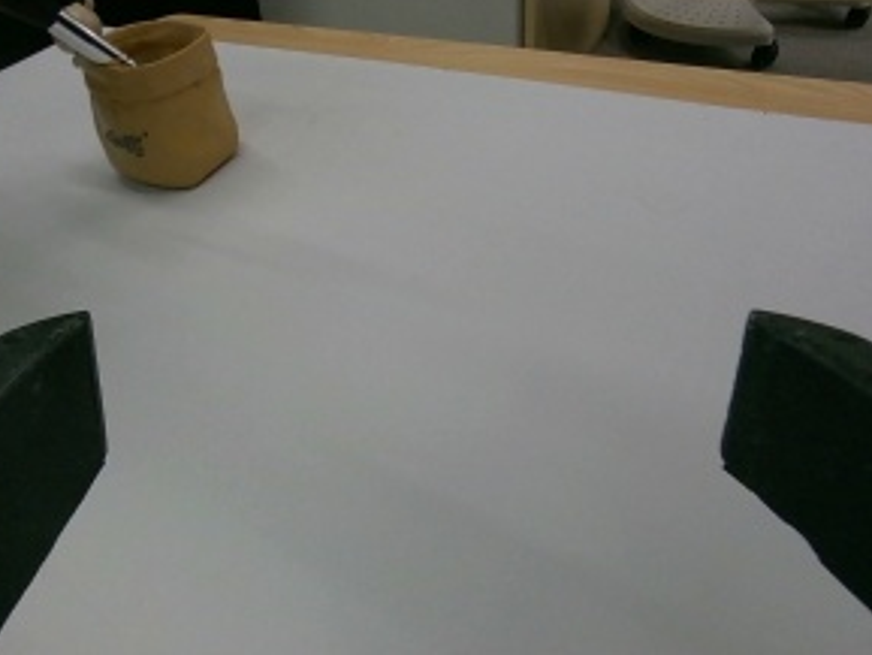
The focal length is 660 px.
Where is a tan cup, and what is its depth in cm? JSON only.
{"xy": [158, 101], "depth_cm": 35.5}
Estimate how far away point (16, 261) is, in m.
0.36
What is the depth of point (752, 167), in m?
0.33
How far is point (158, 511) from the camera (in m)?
0.23
